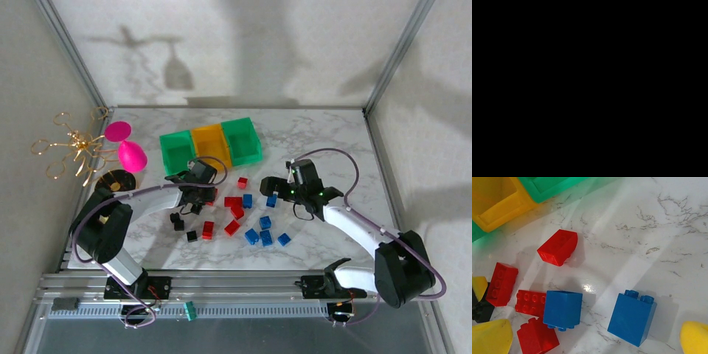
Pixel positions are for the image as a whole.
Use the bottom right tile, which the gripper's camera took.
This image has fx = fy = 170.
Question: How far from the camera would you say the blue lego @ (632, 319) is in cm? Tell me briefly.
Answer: The scene depth at the blue lego @ (632, 319) is 15.1 centimetres.

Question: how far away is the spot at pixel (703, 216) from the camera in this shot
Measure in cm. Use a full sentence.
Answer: The camera's distance to the spot at pixel (703, 216) comes out to 16.1 centimetres.

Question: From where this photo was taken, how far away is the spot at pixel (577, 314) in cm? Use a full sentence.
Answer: The camera's distance to the spot at pixel (577, 314) comes out to 20.9 centimetres.

